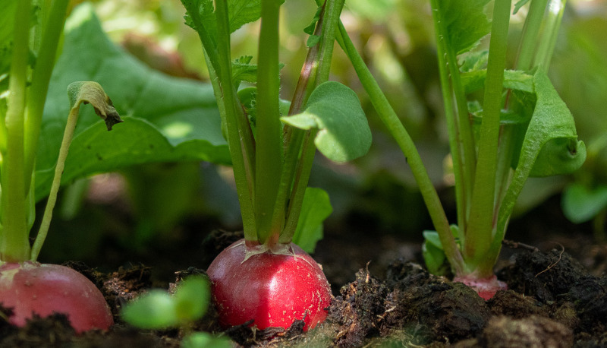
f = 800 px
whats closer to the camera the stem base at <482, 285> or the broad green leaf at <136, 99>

the stem base

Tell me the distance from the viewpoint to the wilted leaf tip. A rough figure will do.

0.17 m

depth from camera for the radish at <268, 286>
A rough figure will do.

0.17 m

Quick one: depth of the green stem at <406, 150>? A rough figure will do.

0.19 m

